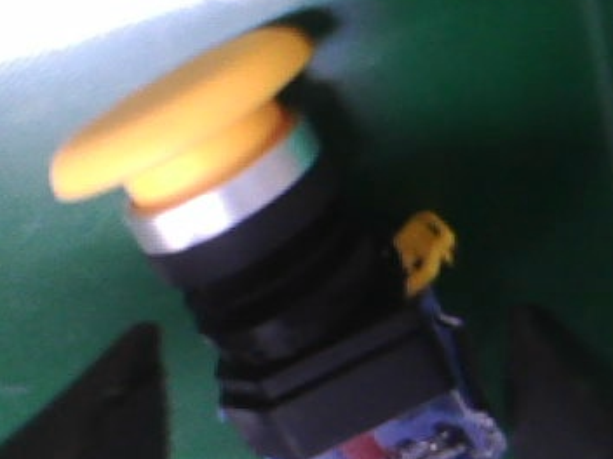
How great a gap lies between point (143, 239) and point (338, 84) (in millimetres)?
38

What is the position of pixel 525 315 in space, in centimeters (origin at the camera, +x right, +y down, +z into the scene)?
(2.9, 1.1, 11.3)

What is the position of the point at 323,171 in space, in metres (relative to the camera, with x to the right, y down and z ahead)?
(0.002, -0.008, 0.124)

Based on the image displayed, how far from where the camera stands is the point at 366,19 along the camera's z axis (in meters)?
0.129

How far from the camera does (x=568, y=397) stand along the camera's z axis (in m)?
0.093

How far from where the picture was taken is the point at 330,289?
0.121 meters

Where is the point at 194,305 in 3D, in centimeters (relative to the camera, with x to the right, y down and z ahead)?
(-1.6, 1.1, 12.7)

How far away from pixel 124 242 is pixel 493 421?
0.066m

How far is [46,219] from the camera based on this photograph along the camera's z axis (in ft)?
0.468

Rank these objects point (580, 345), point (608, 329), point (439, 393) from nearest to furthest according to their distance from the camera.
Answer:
point (580, 345), point (439, 393), point (608, 329)

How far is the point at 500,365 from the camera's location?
0.149 m

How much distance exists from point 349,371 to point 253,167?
3.1 centimetres

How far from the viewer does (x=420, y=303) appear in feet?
0.439

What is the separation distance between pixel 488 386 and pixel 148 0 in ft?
0.280

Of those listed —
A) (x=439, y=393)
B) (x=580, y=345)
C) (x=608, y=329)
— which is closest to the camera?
(x=580, y=345)

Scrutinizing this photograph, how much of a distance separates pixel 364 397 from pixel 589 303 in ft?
0.149

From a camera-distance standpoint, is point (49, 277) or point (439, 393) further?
point (49, 277)

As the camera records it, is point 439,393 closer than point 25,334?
Yes

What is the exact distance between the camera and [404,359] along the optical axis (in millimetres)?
121

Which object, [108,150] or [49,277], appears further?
[49,277]

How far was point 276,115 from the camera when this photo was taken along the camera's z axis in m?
0.122

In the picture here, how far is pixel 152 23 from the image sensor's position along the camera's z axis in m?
0.130
